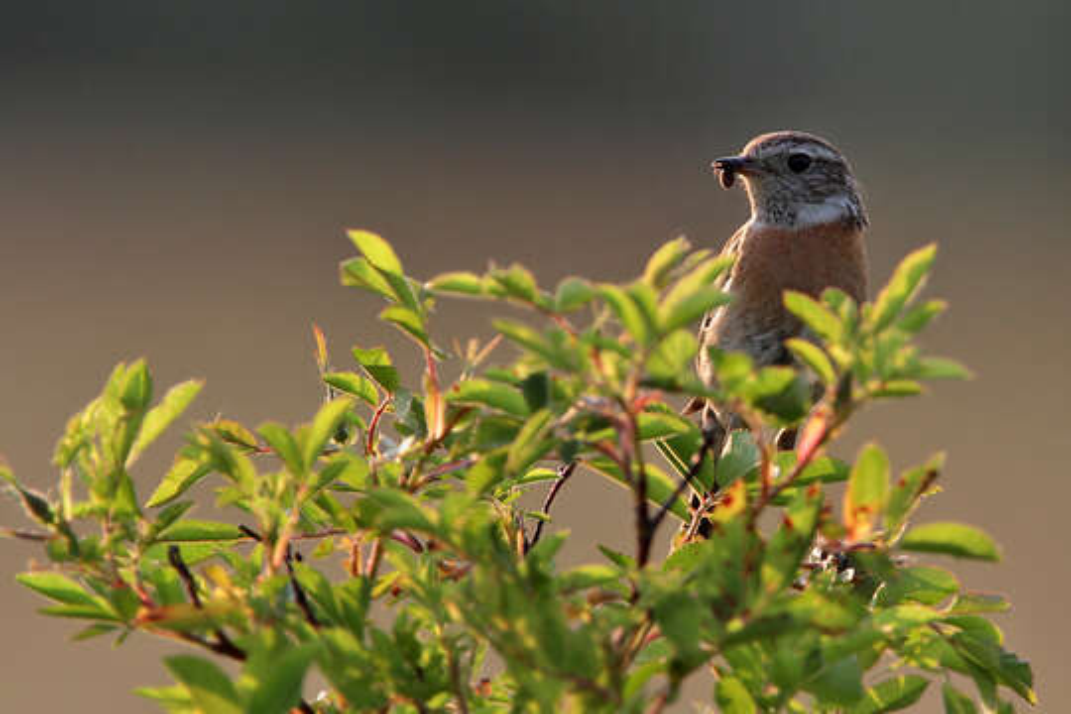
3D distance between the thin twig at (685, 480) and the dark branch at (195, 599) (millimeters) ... 114
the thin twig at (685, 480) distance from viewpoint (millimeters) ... 467
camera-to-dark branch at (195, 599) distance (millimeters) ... 480
